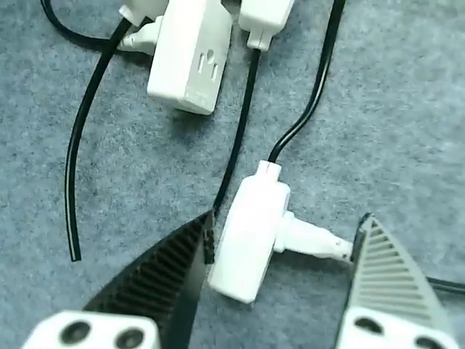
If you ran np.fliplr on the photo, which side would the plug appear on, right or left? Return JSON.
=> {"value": "left"}
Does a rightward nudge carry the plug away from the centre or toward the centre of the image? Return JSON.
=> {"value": "away from the centre"}
